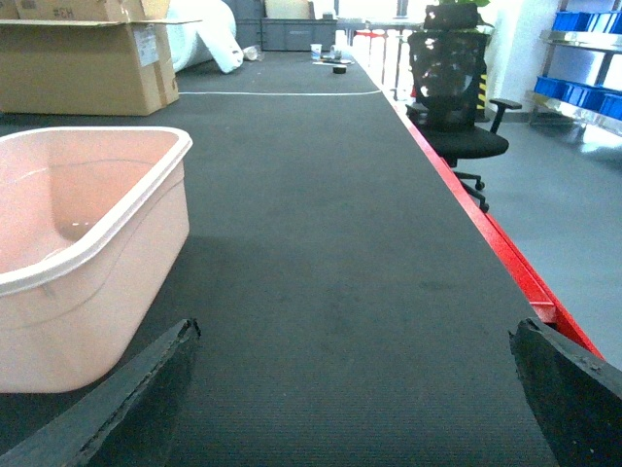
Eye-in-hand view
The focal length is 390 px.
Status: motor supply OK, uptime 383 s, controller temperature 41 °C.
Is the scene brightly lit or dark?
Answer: The scene is brightly lit, with the far background looking especially bright.
Can you tell me which is farther away, pixel (x=131, y=409) or pixel (x=179, y=270)? Return JSON.
Answer: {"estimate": "pixel (x=179, y=270)"}
Measure the straight-line distance from pixel (x=160, y=121) to the red strip at pixel (x=486, y=224). Answer in meters. Return JSON.
Answer: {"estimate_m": 0.940}
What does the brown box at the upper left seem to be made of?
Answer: Cardboard
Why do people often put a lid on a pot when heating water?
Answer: A lid keeps heat and steam in, so the water boils sooner and uses less energy.
Tell me the distance between the camera and pixel (x=81, y=219). Answer in meters. Return JSON.
Answer: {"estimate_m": 0.536}
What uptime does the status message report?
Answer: The status message reports an uptime of 383 s.
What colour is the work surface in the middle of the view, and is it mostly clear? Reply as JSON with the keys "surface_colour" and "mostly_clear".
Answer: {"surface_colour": "dark grey", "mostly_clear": true}
What's the front-to-back distance from the red strip at pixel (x=486, y=224) to pixel (x=160, y=121), relative to the camera, in meters? Return JSON.
Answer: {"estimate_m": 0.519}
